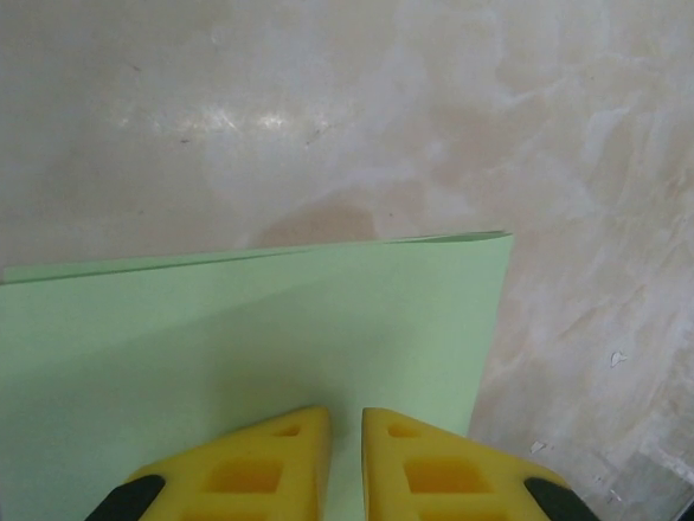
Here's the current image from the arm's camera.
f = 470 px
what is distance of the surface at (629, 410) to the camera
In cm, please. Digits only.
21.7
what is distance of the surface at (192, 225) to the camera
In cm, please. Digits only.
6.4
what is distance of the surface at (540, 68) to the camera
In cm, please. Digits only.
9.9
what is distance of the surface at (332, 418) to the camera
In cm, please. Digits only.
9.4
